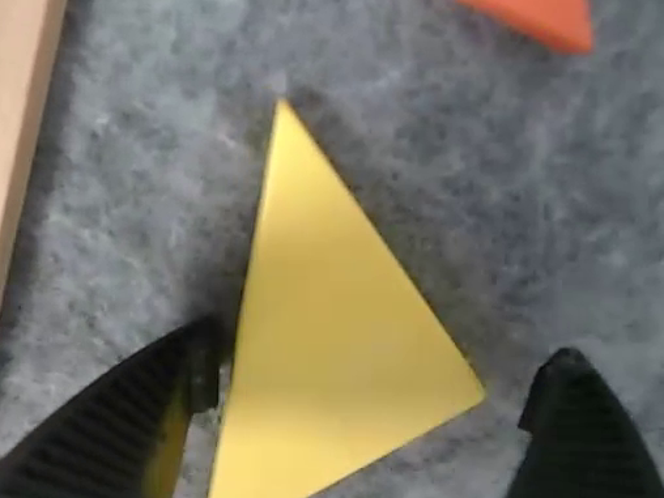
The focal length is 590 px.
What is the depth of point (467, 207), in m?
0.108
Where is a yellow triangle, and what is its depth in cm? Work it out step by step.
Location: (348, 369)
Endpoints: (240, 324), (465, 363)
Apparent size = sqrt((465 - 240)**2 + (363 - 324)**2) = 228 px
Actual size ~ 4.2 cm
Distance = focal length * actual size / apparent size = 590 * 4.2 / 228 = 10.9 cm
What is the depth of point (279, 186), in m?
0.101
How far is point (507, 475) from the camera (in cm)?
13.0
